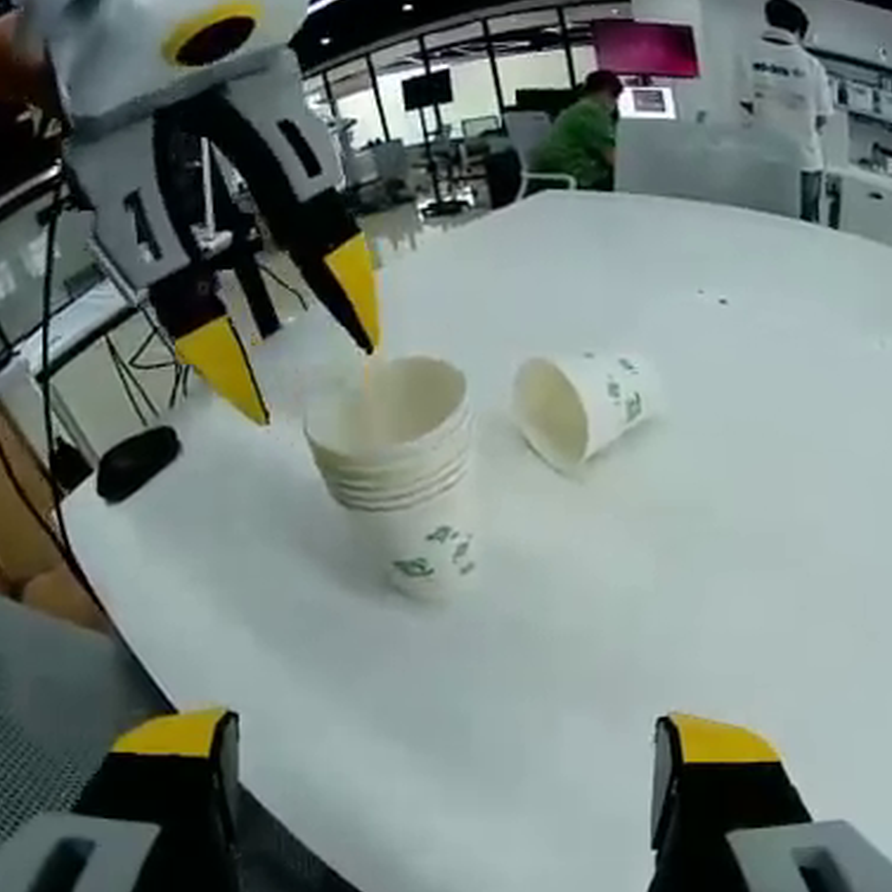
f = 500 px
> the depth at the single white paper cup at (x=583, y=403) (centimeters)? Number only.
28.8
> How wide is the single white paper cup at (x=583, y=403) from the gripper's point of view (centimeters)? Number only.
6.7
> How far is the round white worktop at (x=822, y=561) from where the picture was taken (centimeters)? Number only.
22.5
